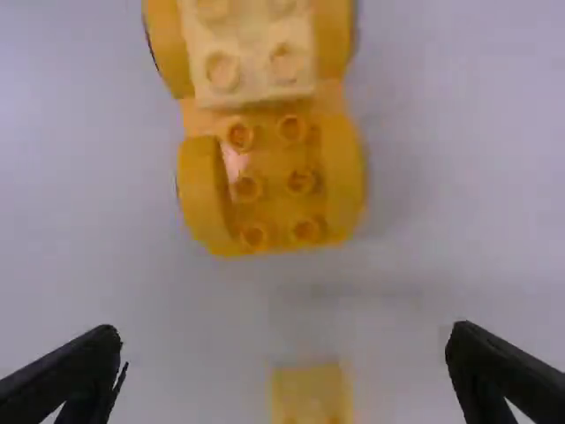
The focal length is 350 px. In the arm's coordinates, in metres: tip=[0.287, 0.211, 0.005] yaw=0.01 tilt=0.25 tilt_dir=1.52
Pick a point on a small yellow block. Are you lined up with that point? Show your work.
Small yellow block: at (311, 395)
Spot straight below the gripper: (284, 284)
Gap right in the picture: about 0.011 m
Gap up in the picture: about -0.046 m
Picture right, in the arm's axes = (cos(yaw), sin(yaw)) = (cos(0.01), sin(0.01)) = (1.000, 0.010)
Picture up, in the arm's axes = (-sin(yaw), cos(yaw)) = (-0.010, 1.000)
Move = gap right * picture right + gap up * picture up = 0.011 * (1.000, 0.010) + (-0.046) * (-0.010, 1.000) = (0.011, -0.046) m
Goal = tip + move = (0.287, 0.211) + (0.011, -0.046) = (0.298, 0.165) m
Distance to move = sqrt(0.011^2 + (-0.046)^2) = 0.047 m
Lined up (within 0.02 m)? 0.047 >= 0.02, so no
